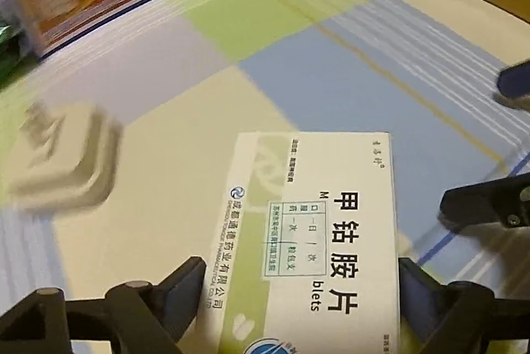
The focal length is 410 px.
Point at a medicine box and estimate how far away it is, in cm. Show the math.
Pixel: (321, 248)
Endpoints: (207, 256), (396, 258)
Apparent span = √((396 - 207)² + (258 - 256)²) = 189 px
True span ≈ 6.6 cm
Distance = focal length · true span / apparent span = 410 · 6.6 / 189 = 14.3 cm
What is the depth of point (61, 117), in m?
0.205
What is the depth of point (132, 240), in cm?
18.8
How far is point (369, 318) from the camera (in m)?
0.125
